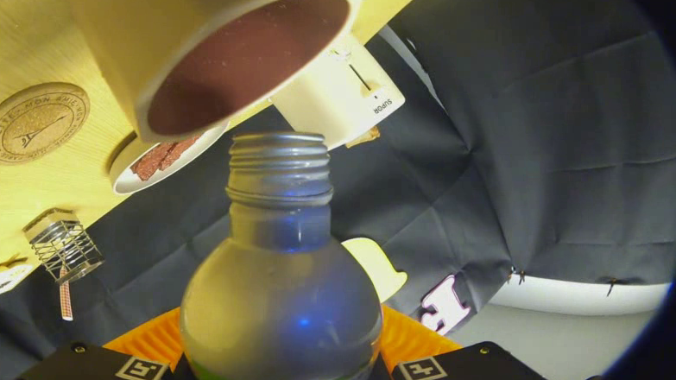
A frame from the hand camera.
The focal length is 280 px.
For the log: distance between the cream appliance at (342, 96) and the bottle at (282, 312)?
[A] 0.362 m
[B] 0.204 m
[A]
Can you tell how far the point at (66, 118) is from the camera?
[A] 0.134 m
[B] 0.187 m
[A]
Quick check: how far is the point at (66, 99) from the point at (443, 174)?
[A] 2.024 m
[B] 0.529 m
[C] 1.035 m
[C]
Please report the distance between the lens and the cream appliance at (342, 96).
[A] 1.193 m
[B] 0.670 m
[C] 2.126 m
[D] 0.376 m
[D]
